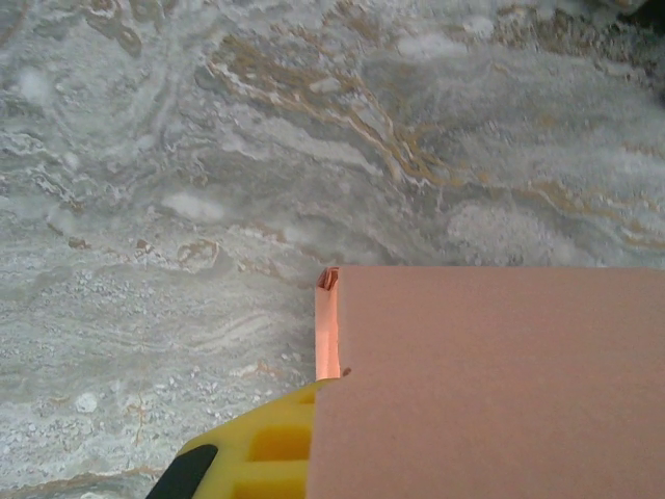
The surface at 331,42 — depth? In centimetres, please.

I'd say 22.6 centimeters.

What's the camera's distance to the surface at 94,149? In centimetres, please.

Around 21.8 centimeters.

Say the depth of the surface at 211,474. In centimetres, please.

Roughly 5.6 centimeters from the viewpoint.

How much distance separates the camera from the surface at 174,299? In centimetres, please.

I'd estimate 21.2 centimeters.

